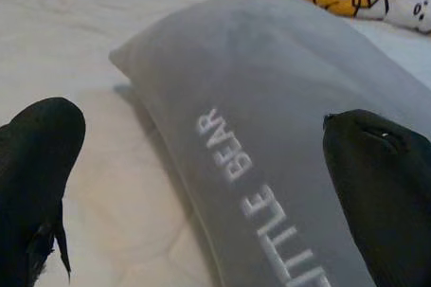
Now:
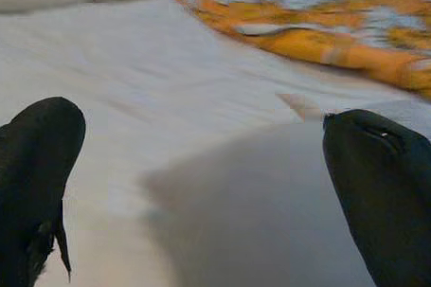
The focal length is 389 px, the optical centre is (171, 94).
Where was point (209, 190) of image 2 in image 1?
[150, 41]
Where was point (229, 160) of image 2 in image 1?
[162, 23]
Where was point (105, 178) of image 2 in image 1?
[83, 71]
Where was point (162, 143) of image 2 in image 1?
hidden
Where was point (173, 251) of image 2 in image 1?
[134, 104]
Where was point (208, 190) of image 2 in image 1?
[149, 41]
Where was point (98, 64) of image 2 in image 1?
[71, 5]
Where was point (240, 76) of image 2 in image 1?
[189, 6]
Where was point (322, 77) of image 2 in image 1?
hidden
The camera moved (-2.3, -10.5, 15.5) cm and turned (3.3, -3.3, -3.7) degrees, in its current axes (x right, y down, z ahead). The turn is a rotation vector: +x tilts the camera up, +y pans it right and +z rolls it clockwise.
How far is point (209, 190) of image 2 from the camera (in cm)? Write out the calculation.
In image 1: (150, 41)
Lens distortion: small
Corrected for the turn = (150, 41) rotated by (-3.3, 3.3, 3.7) degrees = (175, 63)
Shift in y = 63 − 190 = -127 px
Pixels from centre = 63 − 94 = -31 px
Depth = (focal length × move down − pixels from centre × move ahead) / shift = (389 × (-10.5) − (-31) × 15.5) / (-127) = (-4084.5 − (-480.5)) / (-127) = -3604 / (-127) = 28.4 cm
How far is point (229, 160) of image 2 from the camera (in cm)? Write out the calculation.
In image 1: (162, 23)
Lens distortion: small
Corrected for the turn = (162, 23) rotated by (-3.3, 3.3, 3.7) degrees = (188, 46)
Shift in y = 46 − 160 = -114 px
Pixels from centre = 46 − 94 = -48 px
Depth = (focal length × move down − pixels from centre × move ahead) / shift = (389 × (-10.5) − (-48) × 15.5) / (-114) = (-4084.5 − (-744)) / (-114) = -3340.5 / (-114) = 29.3 cm
